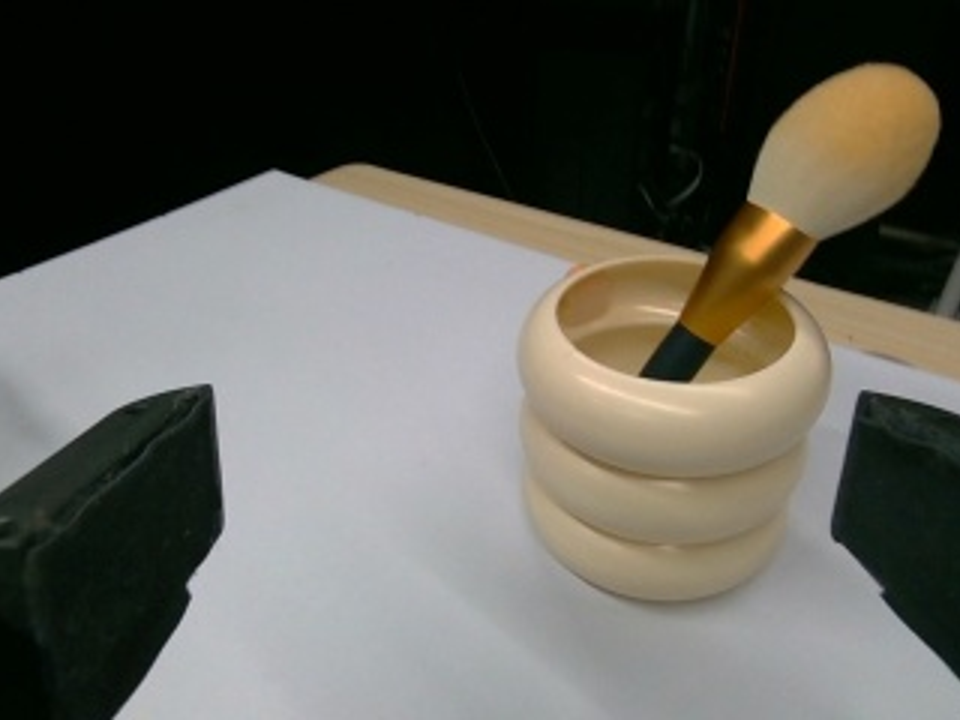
the gold ferrule at <760, 250> len:
4.5 cm
the makeup brush at <844, 157> distance from viewpoint:
18.9 cm
required jaw opening for the gold ferrule at <760, 250>:
2.3 cm
estimated depth of the gold ferrule at <760, 250>:
20.9 cm
real distance the cup at <661, 460> to the makeup brush at <844, 157>:
10.3 cm
